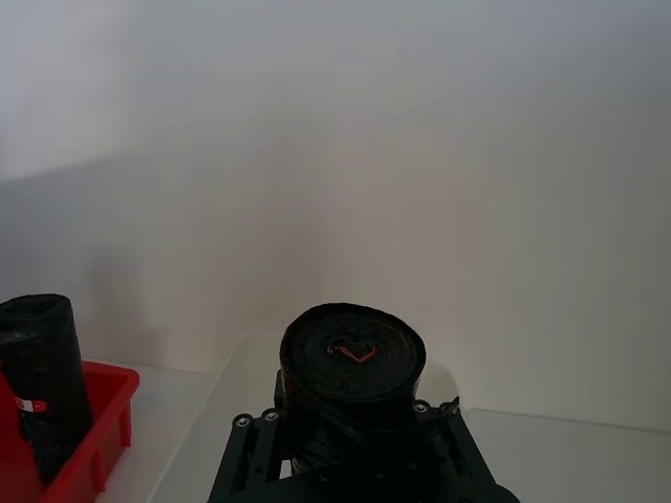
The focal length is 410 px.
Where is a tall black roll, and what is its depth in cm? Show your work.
Location: (352, 361)
Edge pixels: (347, 304), (363, 463)
Span in pixels = sqrt((363 - 347)**2 + (463 - 304)**2) = 160 px
Actual span ~ 5.4 cm
Depth = focal length * actual span / span in pixels = 410 * 5.4 / 160 = 13.8 cm
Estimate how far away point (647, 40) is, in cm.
31.9
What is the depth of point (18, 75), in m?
0.377
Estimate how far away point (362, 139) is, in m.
0.376
